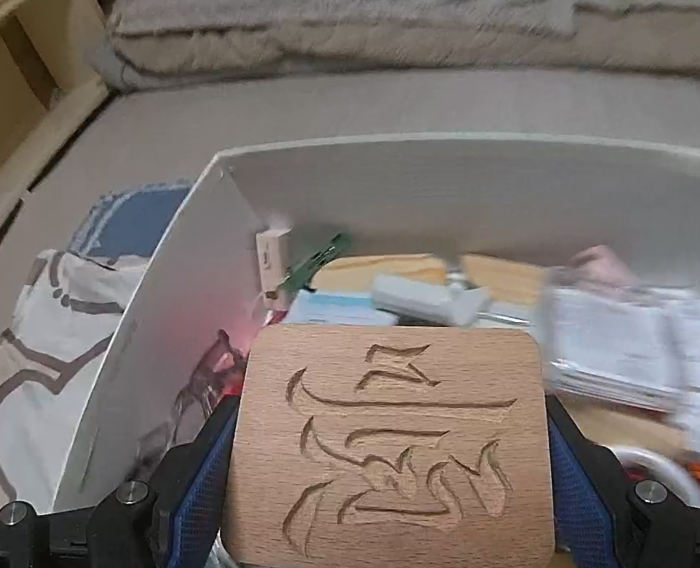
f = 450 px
<question>If I'm looking through this camera, how far away is the wooden plaque located at x=387, y=365 in centimetres?</question>
<answer>10.5cm</answer>
<question>I'd like the distance from the camera to the white box located at x=489, y=185. Answer in centimetres.</question>
<answer>22.1cm</answer>
<question>Is the surface at x=389, y=11 or is the surface at x=97, y=252 the farther one from the camera?</question>
<answer>The surface at x=389, y=11</answer>
